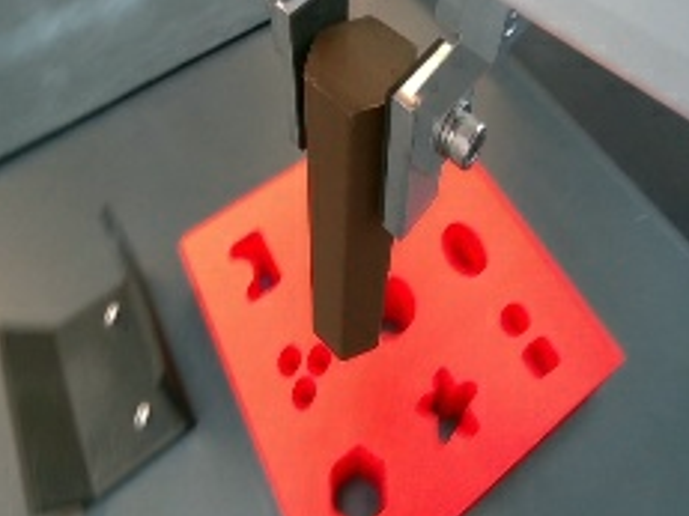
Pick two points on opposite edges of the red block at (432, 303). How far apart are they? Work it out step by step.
Actual span ≈ 22.9 cm
Opposite edges: (254, 437), (530, 230)
Span in the image = √((530 - 254)² + (437 - 230)²) = 345 px
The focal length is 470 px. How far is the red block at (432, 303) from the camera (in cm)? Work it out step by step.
Depth = focal length × actual span / span in the image = 470 × 22.9 / 345 = 31.2 cm
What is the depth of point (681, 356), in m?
0.36
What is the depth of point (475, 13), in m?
0.10
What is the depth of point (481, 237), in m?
0.35
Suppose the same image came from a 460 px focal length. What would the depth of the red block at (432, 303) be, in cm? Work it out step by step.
Depth = focal length × actual span / span in the image = 460 × 22.9 / 345 = 30.5 cm
